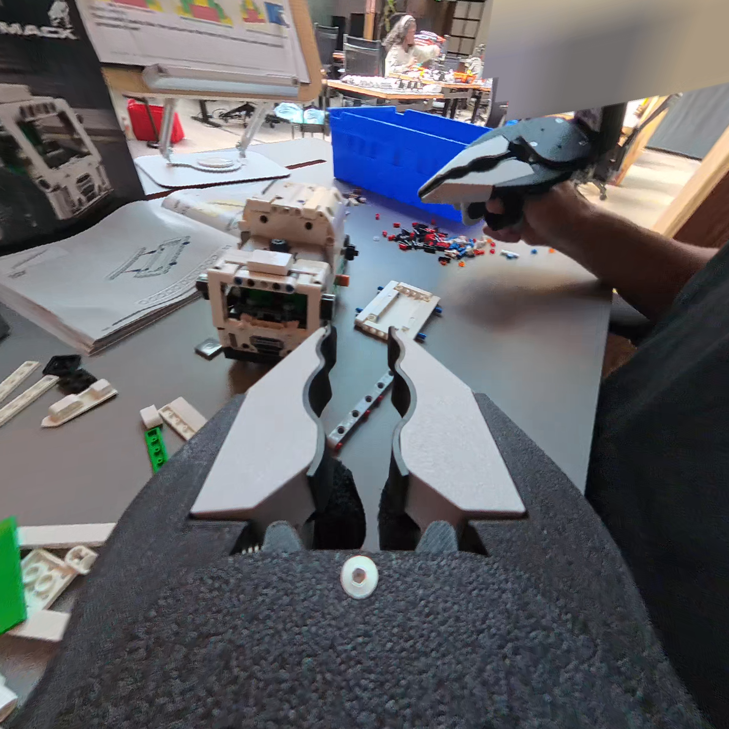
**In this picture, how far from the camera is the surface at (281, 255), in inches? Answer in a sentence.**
From the lens, the surface at (281, 255) is about 7.7in away.

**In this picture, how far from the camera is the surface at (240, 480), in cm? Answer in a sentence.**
In camera coordinates, the surface at (240, 480) has a depth of 6.9cm.

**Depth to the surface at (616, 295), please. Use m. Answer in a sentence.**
From the lens, the surface at (616, 295) is about 0.459m away.

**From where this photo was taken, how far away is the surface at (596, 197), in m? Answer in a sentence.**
Seen from the camera, the surface at (596, 197) lies at a depth of 3.561m.

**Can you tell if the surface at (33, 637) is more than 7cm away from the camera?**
Yes.

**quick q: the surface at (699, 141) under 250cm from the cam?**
No.

